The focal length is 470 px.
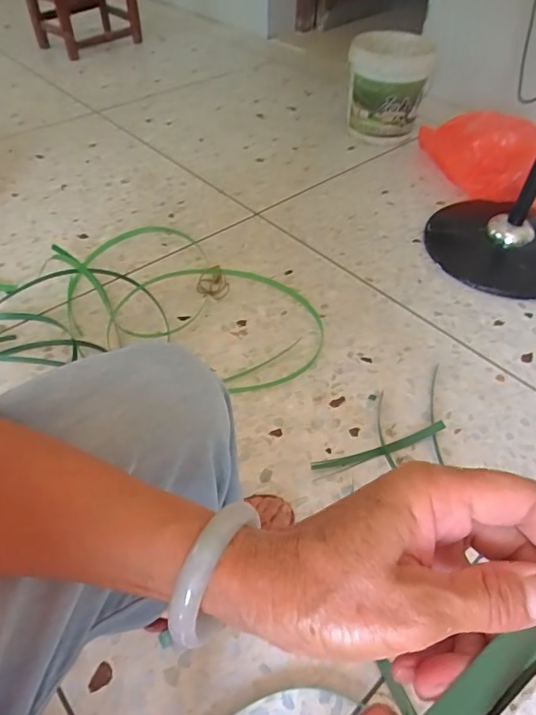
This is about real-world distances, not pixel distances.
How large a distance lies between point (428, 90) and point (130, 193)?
941 mm

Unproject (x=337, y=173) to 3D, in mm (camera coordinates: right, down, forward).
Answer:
(208, -550, 1412)

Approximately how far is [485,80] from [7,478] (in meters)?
1.668

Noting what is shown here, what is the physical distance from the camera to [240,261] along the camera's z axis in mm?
1135

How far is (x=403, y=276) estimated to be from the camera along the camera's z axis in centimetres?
110.5

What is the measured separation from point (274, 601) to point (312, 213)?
3.872 feet

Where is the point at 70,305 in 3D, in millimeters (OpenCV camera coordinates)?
(-441, -116, 1051)

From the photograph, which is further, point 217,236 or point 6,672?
point 217,236

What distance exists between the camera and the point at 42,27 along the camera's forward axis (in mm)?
2077

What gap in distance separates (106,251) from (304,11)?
67.33 inches

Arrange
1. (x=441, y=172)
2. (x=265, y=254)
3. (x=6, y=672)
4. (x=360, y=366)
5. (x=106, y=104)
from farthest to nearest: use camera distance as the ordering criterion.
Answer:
(x=106, y=104)
(x=441, y=172)
(x=265, y=254)
(x=360, y=366)
(x=6, y=672)

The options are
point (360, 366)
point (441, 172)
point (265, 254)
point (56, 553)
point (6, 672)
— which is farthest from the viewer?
point (441, 172)

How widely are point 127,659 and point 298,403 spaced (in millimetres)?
464

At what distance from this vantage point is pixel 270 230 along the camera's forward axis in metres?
1.215

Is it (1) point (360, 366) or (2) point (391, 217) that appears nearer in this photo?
(1) point (360, 366)

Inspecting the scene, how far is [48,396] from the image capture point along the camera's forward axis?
0.274 meters

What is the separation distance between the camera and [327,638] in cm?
16.3

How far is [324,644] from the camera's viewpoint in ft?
0.535

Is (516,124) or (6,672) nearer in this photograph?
(6,672)

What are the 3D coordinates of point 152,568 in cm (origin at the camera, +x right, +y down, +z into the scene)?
(-4.6, 8.5, 19.0)

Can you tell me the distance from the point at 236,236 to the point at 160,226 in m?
0.193

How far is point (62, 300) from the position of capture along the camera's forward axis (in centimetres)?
104.7

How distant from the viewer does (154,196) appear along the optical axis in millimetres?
1322
